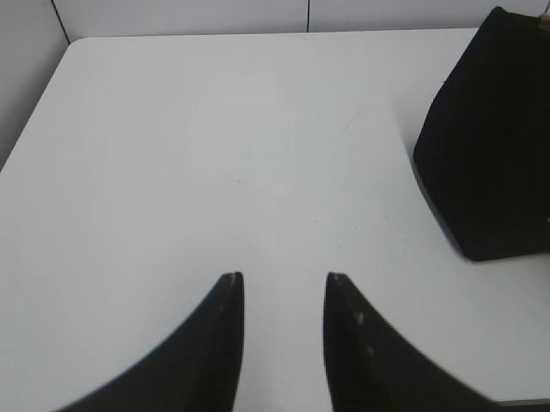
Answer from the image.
What distance lies between the black bag at column 482, row 150 and the tips of the gripper, in centimetres? Just the number.
Answer: 29.3
